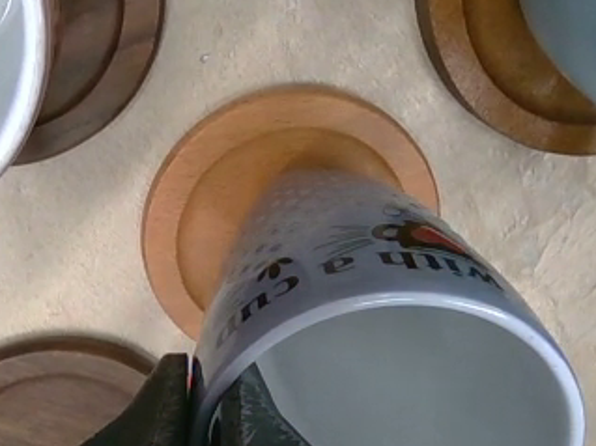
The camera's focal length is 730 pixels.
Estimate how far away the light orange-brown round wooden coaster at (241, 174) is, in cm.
21.0
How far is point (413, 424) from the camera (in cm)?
16.4
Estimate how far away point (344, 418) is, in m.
0.172
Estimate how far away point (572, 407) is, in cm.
12.3
